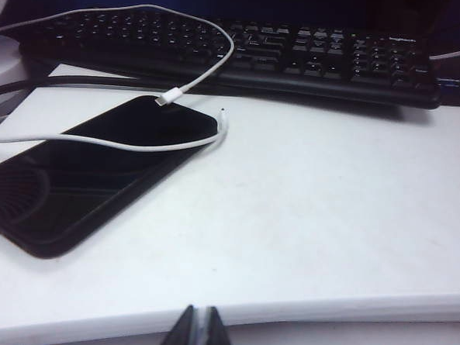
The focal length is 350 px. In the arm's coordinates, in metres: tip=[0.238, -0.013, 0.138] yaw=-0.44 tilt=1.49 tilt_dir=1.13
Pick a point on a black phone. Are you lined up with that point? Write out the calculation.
Black phone: pixel (83, 178)
Where the gripper would land if lowered vertically: below the picture
Error right in the picture ≈ -0.086 m
Error up in the picture ≈ 0.121 m
Picture right, in the arm's axes = (cos(yaw), sin(yaw)) = (cos(-0.44), sin(-0.44)) = (0.905, -0.426)
Picture up, in the arm's axes = (-sin(yaw), cos(yaw)) = (0.426, 0.905)
Move = error right * picture right + error up * picture up = -0.086 * (0.905, -0.426) + 0.121 * (0.426, 0.905) = (-0.026, 0.146) m
Target = tip + move = (0.238, -0.013) + (-0.026, 0.146) = (0.212, 0.133) m
Length of the move = sqrt((-0.026)^2 + 0.146^2) = 0.148 m
Lined up (within 0.02 m)? 0.148 >= 0.02, so no
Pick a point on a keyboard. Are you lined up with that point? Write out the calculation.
Keyboard: pixel (237, 53)
Where the gripper would land if lowered vertically: below the picture
Error right in the picture ≈ 0.007 m
Error up in the picture ≈ 0.319 m
Picture right, in the arm's axes = (cos(yaw), sin(yaw)) = (cos(-0.44), sin(-0.44)) = (0.905, -0.426)
Picture up, in the arm's axes = (-sin(yaw), cos(yaw)) = (0.426, 0.905)
Move = error right * picture right + error up * picture up = 0.007 * (0.905, -0.426) + 0.319 * (0.426, 0.905) = (0.142, 0.286) m
Target = tip + move = (0.238, -0.013) + (0.142, 0.286) = (0.380, 0.273) m
Length of the move = sqrt(0.142^2 + 0.286^2) = 0.319 m
Lined up (within 0.02 m)? 0.319 >= 0.02, so no
